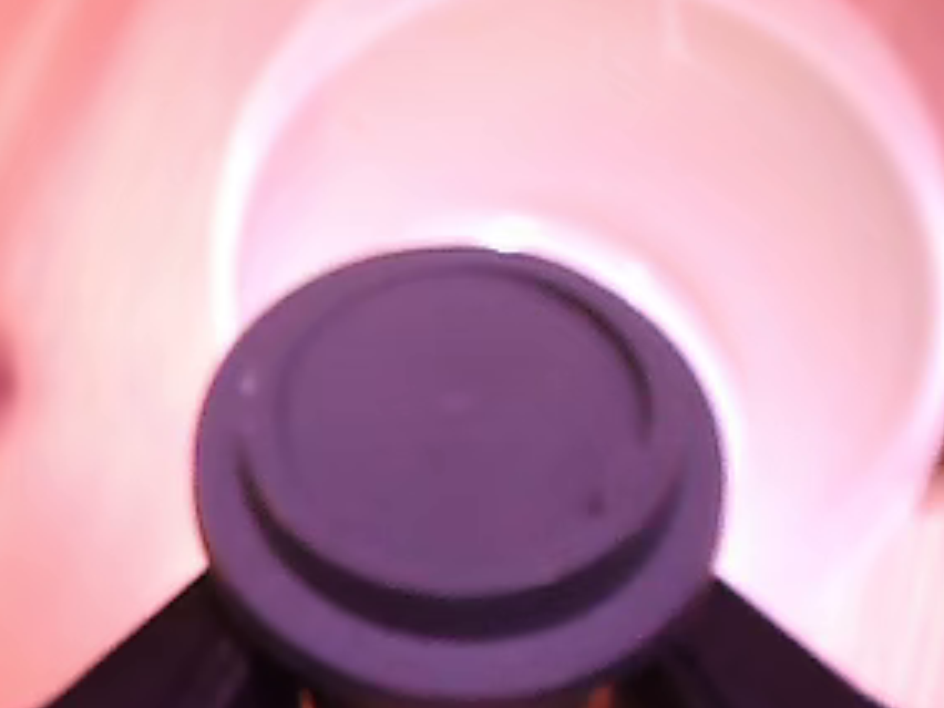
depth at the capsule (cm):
9
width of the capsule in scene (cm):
3
